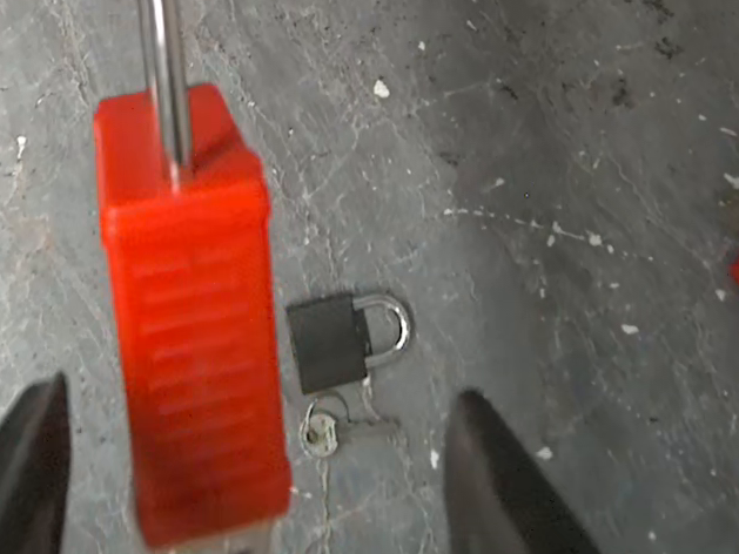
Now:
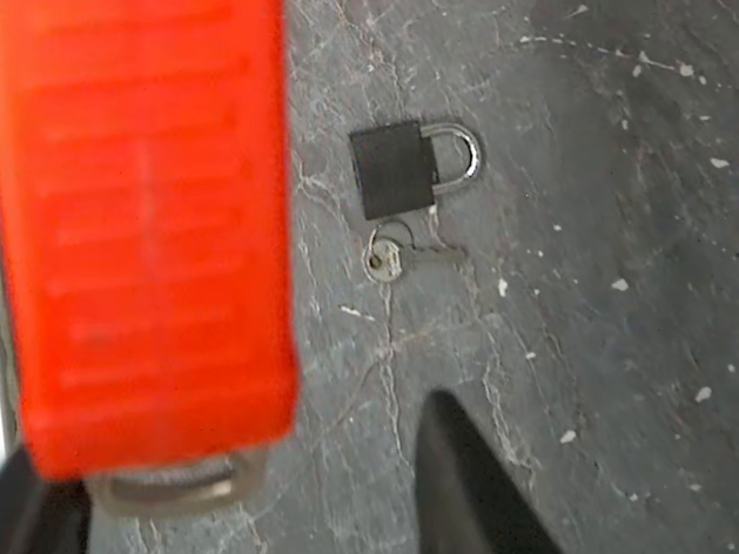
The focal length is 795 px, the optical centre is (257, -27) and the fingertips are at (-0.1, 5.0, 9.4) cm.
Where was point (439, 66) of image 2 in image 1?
[370, 238]
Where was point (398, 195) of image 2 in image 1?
[334, 368]
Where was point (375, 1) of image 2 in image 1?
[310, 176]
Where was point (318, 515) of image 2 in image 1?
out of view
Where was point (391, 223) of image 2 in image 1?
[327, 396]
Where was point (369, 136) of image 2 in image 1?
[305, 309]
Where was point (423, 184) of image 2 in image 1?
[357, 357]
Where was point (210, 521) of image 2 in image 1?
out of view
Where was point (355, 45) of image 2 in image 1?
[292, 219]
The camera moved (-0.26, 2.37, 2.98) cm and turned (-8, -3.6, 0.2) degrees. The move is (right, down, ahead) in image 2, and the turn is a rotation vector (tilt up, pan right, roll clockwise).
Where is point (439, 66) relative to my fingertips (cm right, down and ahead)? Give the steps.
Same point in image 1: (370, 238)
Lens distortion: small, but non-square pixels can throw off triangulation
Depth by eye ≈ 32.5 cm
Right of the camera ≈ 7.5 cm
Down from the camera ≈ 3.6 cm
From the fingertips = (right, down, depth) − fingertips = (7.5, 3.6, 32.5) − (-0.1, 5.0, 9.4) = (7.6, -1.4, 23.1) cm
If I closed now, would that point be between the fingertips? no
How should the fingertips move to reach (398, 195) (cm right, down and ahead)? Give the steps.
Same point in image 1: (334, 368)
Lens distortion: small, but non-square pixels can throw off triangulation
Depth by eye ≈ 30.9 cm
Right of the camera ≈ 5.5 cm
Down from the camera ≈ 8.1 cm
From the fingertips = (right, down, depth) − fingertips = (5.5, 8.1, 30.9) − (-0.1, 5.0, 9.4) = (5.6, 3.1, 21.5) cm
If I closed now, would that point be between the fingertips? no
